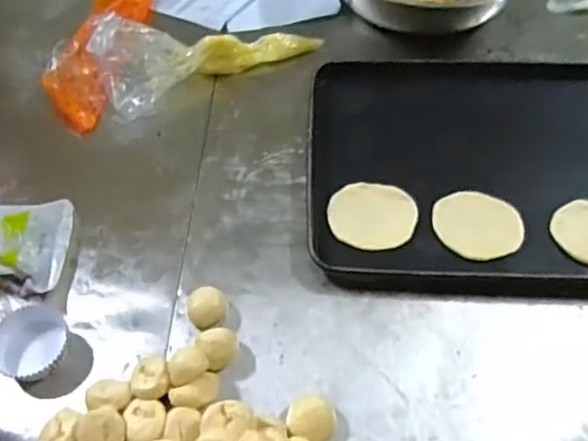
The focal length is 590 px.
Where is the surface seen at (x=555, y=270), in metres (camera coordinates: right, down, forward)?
(0.322, 0.062, 0.746)

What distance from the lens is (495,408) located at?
649 mm

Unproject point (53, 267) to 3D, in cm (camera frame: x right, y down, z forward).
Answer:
(-30.1, 5.9, 73.3)

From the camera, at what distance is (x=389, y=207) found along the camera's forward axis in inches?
31.38

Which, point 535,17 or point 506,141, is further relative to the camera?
point 535,17

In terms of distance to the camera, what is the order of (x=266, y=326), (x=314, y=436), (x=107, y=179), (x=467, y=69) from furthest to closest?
(x=467, y=69)
(x=107, y=179)
(x=266, y=326)
(x=314, y=436)

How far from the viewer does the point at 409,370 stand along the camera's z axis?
672mm

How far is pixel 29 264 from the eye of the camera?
28.29 inches

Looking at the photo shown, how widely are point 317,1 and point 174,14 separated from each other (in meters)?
0.262

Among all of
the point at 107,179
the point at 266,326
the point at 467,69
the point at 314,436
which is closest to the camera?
the point at 314,436

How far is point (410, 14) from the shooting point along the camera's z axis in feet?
3.216

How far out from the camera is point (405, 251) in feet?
2.546

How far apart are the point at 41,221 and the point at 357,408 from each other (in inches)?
17.83

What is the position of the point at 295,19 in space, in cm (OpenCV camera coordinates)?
(0.3, -35.9, 105.1)

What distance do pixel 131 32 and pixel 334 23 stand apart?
35.5 centimetres

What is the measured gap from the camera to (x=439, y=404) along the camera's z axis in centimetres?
65.1

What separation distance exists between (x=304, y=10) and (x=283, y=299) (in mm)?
593

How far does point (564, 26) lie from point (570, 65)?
0.103m

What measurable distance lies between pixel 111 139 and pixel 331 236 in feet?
1.198

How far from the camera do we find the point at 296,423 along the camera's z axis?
2.019 ft

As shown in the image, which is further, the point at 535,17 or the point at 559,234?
the point at 535,17

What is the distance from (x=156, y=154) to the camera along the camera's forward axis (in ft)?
2.817

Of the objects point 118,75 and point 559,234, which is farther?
point 118,75
